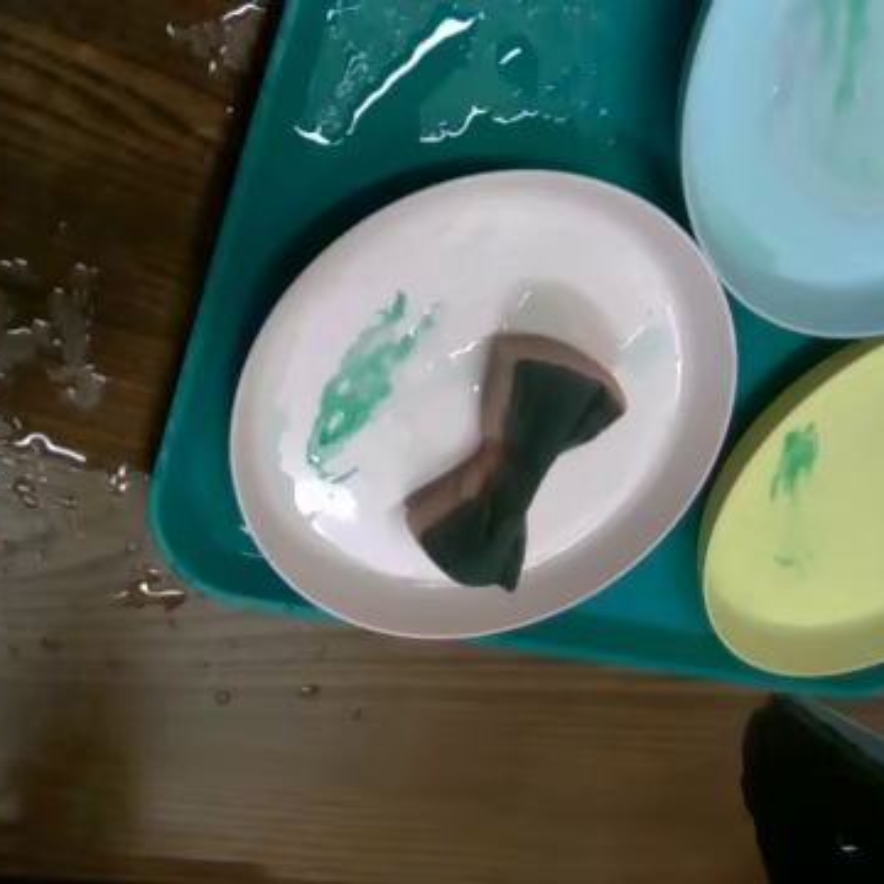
Question: Quick one: down or up in the image to get the gripper clear of the white plate @ (538, 254)?
Answer: down

Question: To line up with the gripper, should the white plate @ (538, 254) travel right or left across the picture?
Answer: left

Question: What displacement of the white plate @ (538, 254), in camera-frame left/right, up/down and forward/back, would make it coincide with the tray @ (423, 94)? A rough figure will do.
Answer: 0.04 m left / 0.04 m up / 0.03 m back

